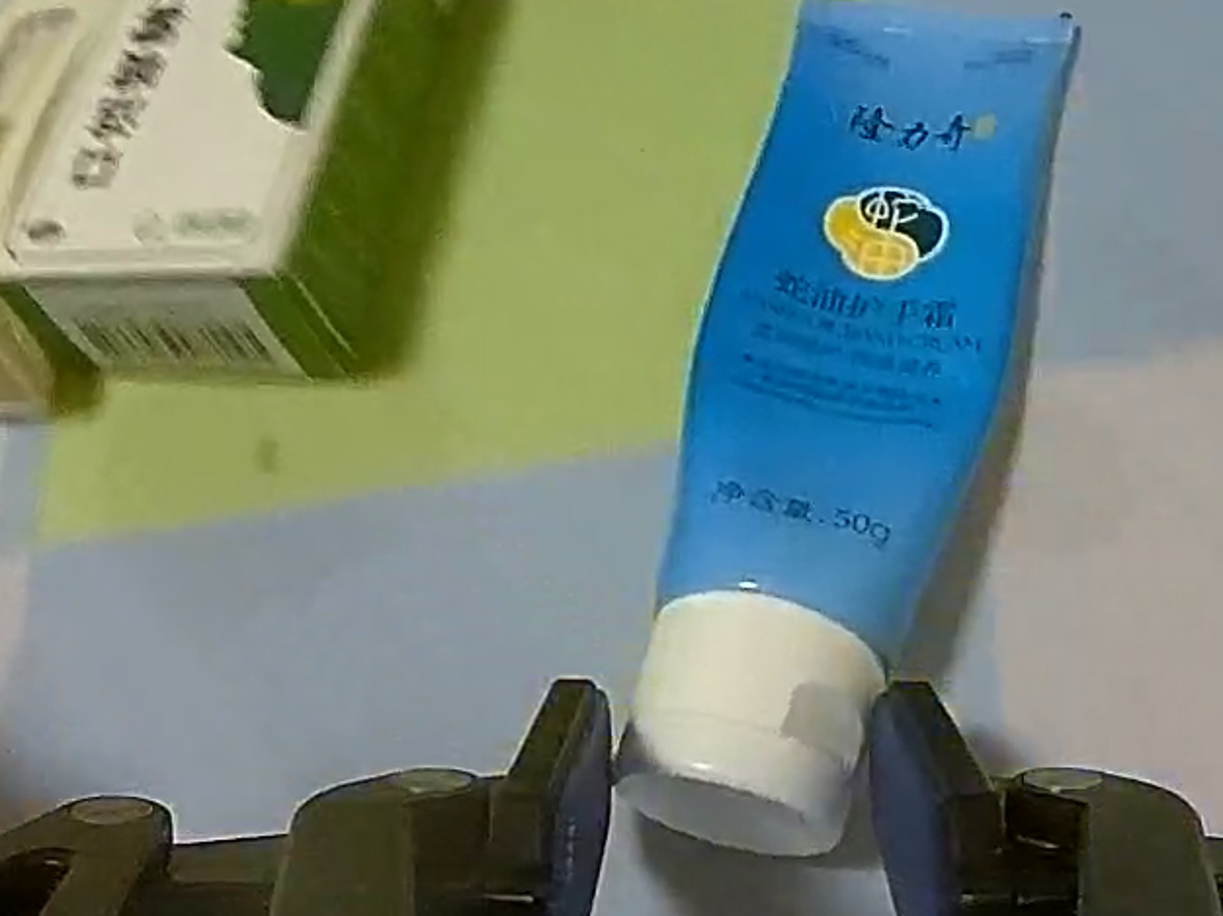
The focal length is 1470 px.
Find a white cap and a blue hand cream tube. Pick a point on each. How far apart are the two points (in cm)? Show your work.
White cap: at (749, 688), depth ≈ 14.2 cm
Blue hand cream tube: at (880, 256), depth ≈ 19.8 cm
Offset across the image ≈ 5.0 cm
Depth offset = 19.8 - 14.2 = 5.6 cm
Total distance = sqrt(offset across the image^2 + depth offset^2) = sqrt(5.0^2 + 5.6^2) = 7.5 cm
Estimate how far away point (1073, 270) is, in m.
0.210
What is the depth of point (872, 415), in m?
0.173
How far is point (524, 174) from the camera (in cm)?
23.6
